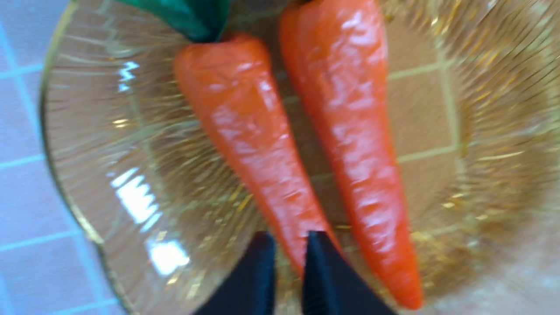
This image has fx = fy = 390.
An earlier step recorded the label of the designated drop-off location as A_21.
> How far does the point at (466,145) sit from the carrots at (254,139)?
108 mm.
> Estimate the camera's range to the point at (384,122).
160 mm.
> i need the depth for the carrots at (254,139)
154 mm.
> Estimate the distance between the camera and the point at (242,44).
147 mm.
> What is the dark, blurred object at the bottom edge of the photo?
It appears to be the tips of the gripper's jaws.
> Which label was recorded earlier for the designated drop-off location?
The label recorded for the designated drop-off location was A_21.
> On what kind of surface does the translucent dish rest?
On a blue tiled surface.
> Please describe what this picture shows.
The picture shows two orange-red toy carrots with a green top partly visible, lying in a translucent amber dish on a blue tiled surface, with dark gripper tips at the bottom edge.
